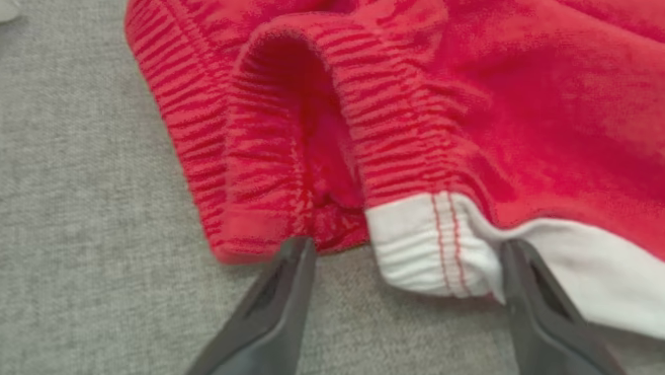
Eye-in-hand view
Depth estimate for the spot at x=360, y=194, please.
Estimated at 112 mm.
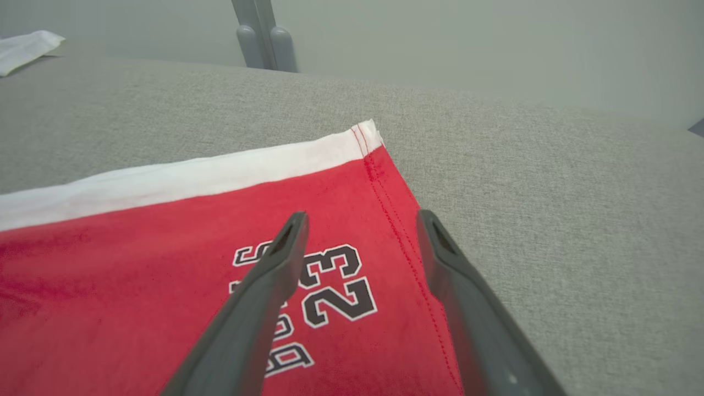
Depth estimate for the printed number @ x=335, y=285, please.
Estimated at 125 mm.
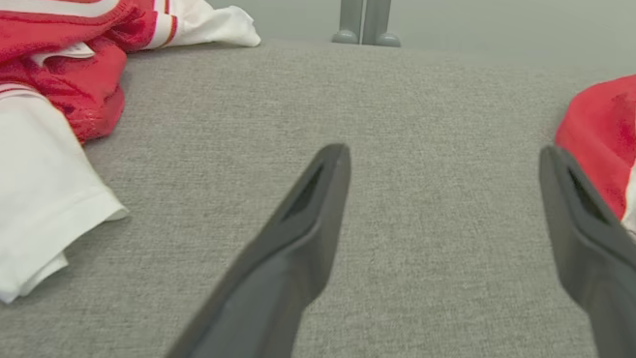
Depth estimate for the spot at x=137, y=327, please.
Estimated at 198 mm.
